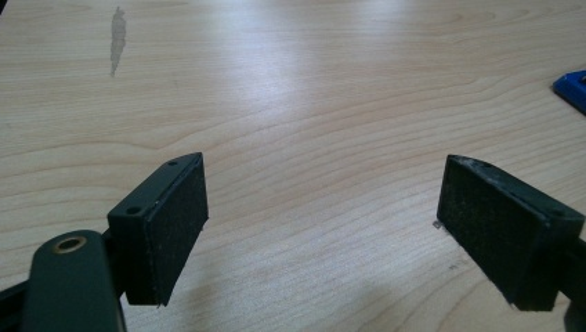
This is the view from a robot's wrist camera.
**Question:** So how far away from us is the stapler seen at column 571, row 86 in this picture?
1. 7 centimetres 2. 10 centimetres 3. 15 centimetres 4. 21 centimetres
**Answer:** 4.

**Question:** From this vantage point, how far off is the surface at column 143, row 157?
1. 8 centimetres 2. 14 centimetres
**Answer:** 2.

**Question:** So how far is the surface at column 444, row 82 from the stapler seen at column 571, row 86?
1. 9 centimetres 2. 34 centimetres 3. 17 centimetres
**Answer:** 1.

